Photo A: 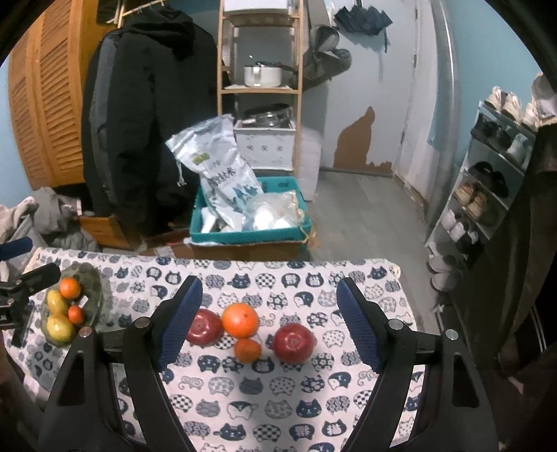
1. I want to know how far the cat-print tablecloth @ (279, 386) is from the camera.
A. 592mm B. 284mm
B
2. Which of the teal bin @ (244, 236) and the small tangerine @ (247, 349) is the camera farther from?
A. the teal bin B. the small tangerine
A
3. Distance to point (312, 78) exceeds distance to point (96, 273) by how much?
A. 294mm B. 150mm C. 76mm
A
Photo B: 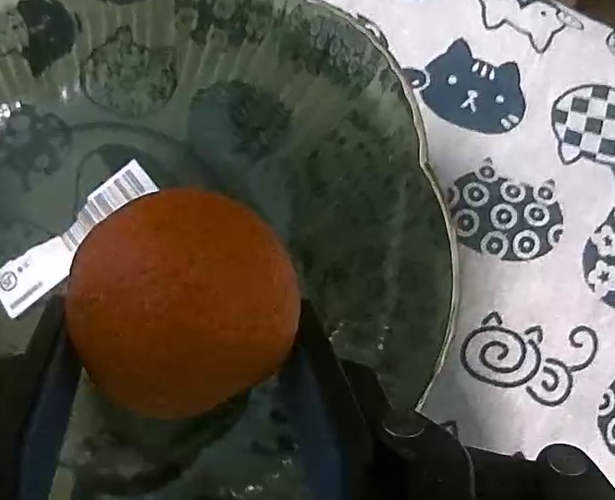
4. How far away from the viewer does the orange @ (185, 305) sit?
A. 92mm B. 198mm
A
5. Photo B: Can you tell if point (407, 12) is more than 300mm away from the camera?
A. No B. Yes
A
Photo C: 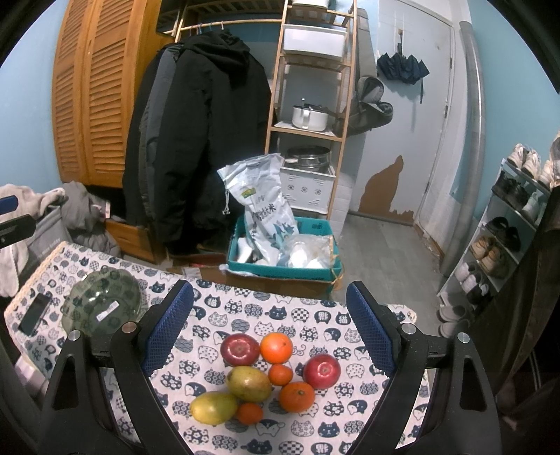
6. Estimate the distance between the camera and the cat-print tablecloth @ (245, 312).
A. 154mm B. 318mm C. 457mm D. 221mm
C
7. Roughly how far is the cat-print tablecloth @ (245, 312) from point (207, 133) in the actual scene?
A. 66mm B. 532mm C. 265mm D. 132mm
B
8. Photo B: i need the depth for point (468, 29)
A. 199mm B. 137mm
A
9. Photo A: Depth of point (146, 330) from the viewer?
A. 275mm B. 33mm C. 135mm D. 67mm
D
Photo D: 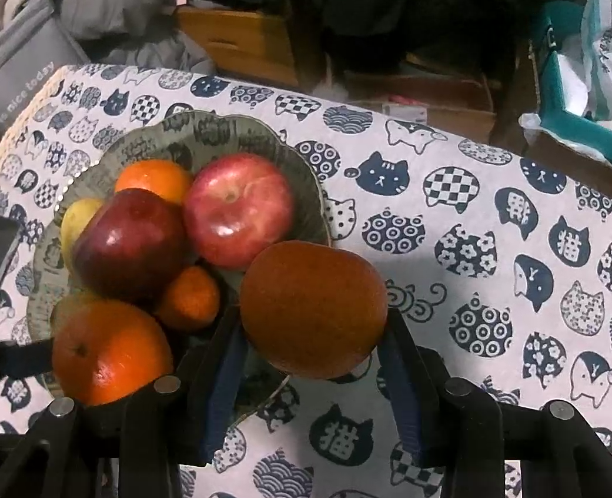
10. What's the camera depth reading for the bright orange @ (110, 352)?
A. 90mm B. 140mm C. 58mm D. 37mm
B
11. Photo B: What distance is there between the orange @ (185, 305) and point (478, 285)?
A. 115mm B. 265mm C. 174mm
A
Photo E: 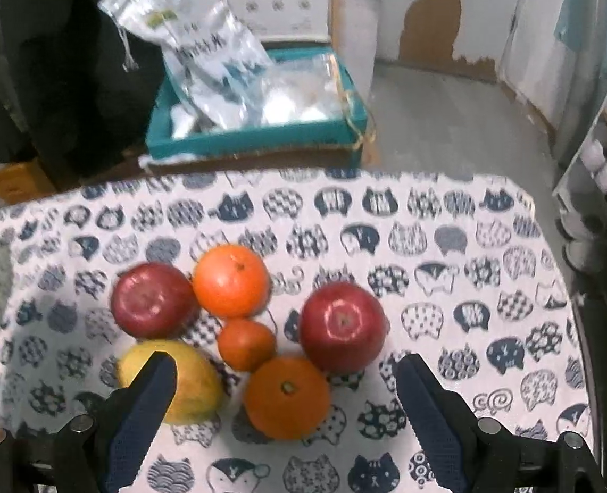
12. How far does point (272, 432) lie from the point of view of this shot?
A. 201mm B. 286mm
A
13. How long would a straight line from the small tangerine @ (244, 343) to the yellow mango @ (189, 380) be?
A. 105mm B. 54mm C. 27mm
B
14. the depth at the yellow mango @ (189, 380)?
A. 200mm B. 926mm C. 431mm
A
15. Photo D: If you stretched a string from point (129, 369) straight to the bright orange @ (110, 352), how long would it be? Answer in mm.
11mm
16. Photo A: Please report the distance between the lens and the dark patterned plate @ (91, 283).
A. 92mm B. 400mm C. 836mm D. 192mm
B
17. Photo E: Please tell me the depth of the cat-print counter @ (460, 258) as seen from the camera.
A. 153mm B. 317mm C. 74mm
B
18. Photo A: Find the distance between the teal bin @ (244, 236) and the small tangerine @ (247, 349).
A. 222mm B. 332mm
B
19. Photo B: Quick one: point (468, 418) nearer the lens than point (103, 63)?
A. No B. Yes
B
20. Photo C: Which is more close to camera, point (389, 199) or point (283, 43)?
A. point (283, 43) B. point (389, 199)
A
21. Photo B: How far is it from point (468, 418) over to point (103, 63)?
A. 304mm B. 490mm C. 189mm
C
